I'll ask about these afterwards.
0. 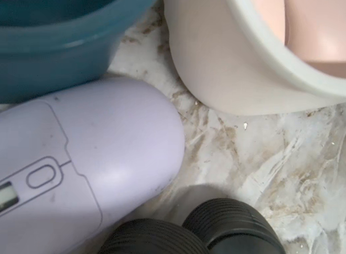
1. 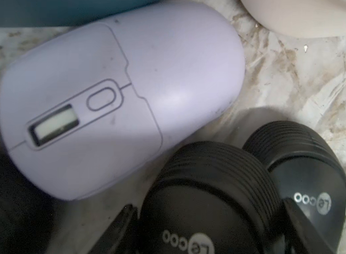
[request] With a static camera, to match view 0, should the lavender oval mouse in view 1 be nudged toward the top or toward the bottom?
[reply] toward the bottom
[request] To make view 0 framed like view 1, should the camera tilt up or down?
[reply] down
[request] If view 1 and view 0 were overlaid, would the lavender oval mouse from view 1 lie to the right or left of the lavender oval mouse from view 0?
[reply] right
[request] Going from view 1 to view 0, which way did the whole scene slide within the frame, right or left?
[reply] left
